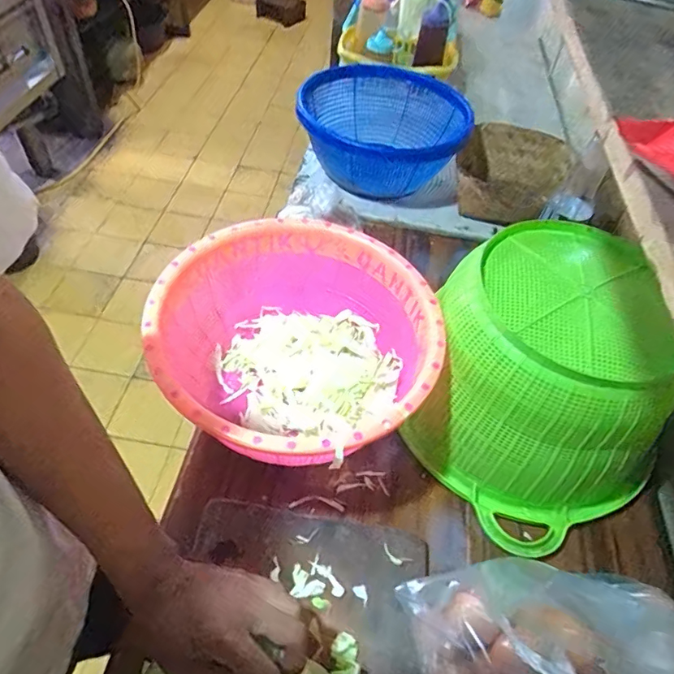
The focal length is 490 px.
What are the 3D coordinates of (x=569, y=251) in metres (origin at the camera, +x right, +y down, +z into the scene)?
(0.272, -0.100, 0.568)

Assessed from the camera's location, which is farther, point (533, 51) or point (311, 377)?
point (533, 51)

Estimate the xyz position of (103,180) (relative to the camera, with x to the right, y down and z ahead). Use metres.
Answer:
(-0.903, -0.604, 1.881)

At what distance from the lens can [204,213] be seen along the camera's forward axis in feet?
6.351

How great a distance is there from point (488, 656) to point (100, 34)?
273.2 cm

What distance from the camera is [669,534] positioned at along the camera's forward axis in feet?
1.915

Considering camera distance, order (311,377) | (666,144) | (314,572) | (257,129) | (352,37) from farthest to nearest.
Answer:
(257,129) > (352,37) > (311,377) > (314,572) > (666,144)

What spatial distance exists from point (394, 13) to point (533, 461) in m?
1.163

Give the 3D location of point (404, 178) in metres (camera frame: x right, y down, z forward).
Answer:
(0.119, -0.278, 0.853)

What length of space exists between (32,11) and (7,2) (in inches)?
2.68

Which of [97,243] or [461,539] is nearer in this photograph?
[461,539]

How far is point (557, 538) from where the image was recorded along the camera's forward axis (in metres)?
0.547

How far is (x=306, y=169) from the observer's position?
923 mm

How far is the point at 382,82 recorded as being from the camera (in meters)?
0.967

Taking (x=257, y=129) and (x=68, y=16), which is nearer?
(x=68, y=16)

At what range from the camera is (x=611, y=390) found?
1.459 ft

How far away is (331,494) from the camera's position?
56.7 centimetres

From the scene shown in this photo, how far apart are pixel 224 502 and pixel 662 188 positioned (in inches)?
19.22

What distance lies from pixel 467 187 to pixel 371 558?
616mm

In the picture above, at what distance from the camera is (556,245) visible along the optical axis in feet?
1.865

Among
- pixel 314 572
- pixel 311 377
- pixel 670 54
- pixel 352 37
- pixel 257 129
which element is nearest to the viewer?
pixel 670 54

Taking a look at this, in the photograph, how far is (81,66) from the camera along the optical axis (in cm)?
186.2

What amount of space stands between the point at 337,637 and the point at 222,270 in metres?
0.428
